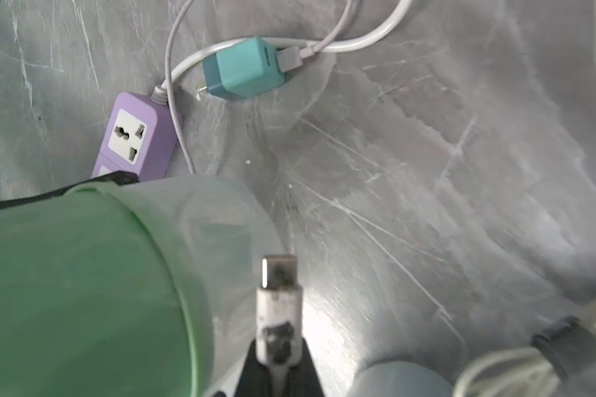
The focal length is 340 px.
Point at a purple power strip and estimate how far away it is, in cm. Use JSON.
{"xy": [138, 138], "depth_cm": 28.0}
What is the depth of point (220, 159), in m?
0.283
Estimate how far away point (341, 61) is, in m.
0.242
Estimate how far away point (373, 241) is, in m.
0.233
